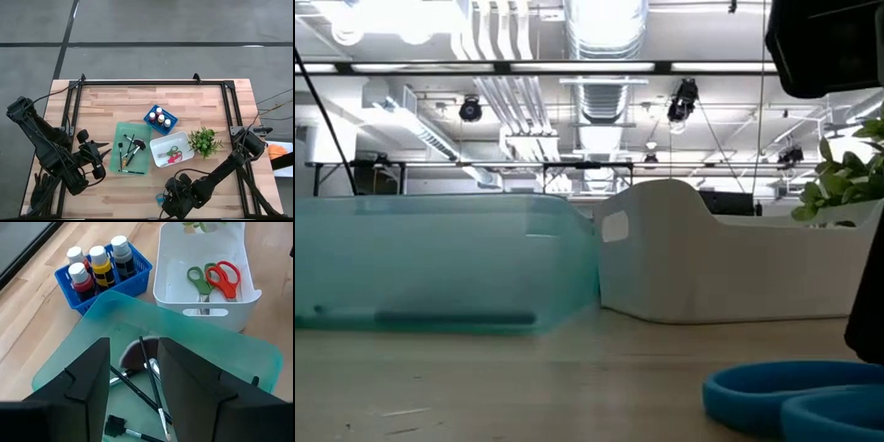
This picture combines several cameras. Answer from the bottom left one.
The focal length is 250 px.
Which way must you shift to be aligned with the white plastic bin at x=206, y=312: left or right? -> right
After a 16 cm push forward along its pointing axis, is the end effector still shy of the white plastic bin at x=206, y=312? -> yes
